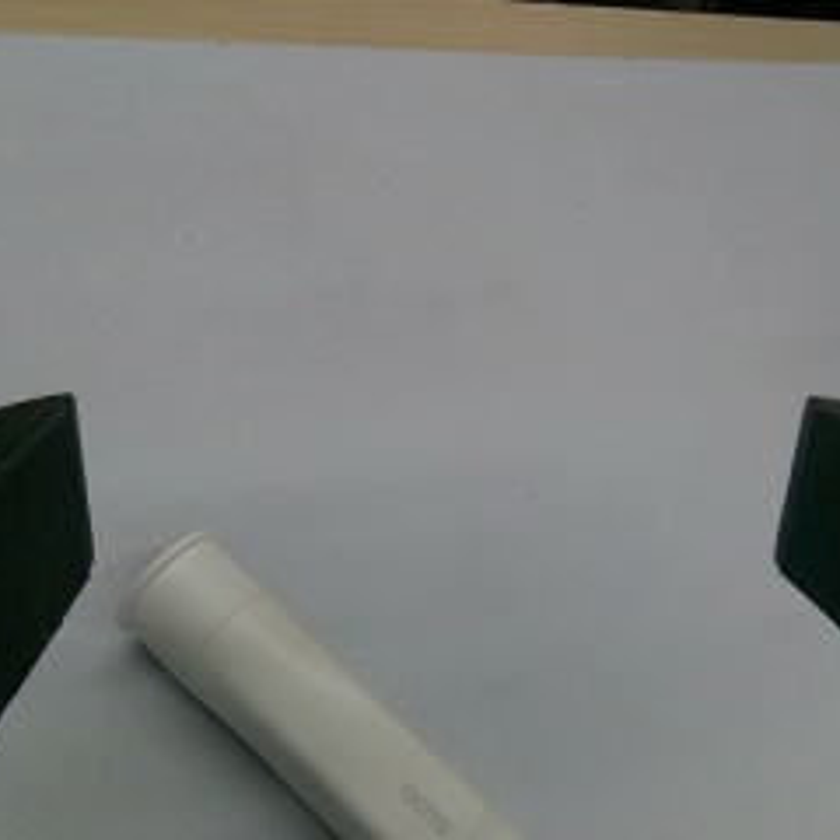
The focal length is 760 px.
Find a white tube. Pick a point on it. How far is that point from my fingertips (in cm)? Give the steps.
Where the fingertips would meet: pixel (450, 471), depth ~ 11.4 cm
White tube: pixel (309, 698), depth ~ 14.3 cm
Forward = object depth - fingertip depth = 14.3 - 11.4 = 2.9 cm
Right of the fingertips ~ -2.4 cm
Down from the fingertips ~ 4.5 cm
Total distance = sqrt(forward**2 + right**2 + down**2) = sqrt(2.9**2 + (-2.4)**2 + 4.5**2) = 5.9 cm
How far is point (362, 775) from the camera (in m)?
0.14
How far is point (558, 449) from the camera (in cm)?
22.1
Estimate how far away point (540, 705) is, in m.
0.17
